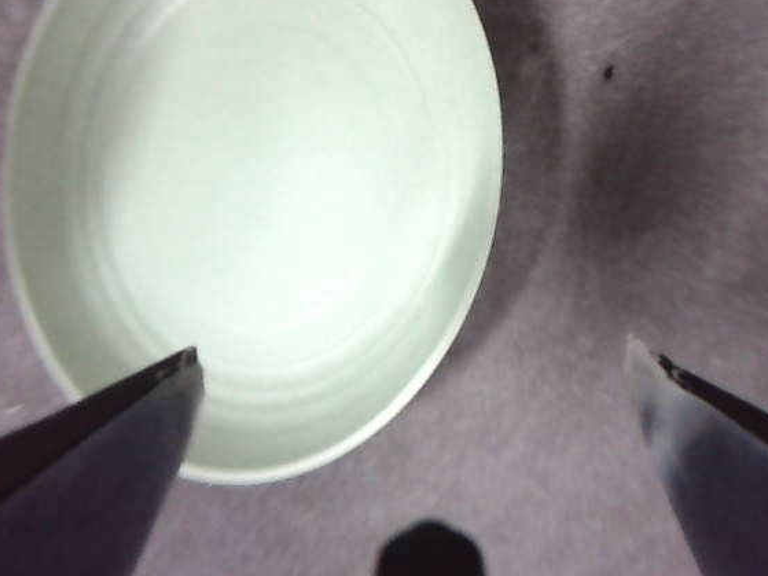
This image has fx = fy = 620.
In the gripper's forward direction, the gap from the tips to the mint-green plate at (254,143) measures 4.2 in.
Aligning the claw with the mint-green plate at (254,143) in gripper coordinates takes 2.3 in left and 1.0 in up.
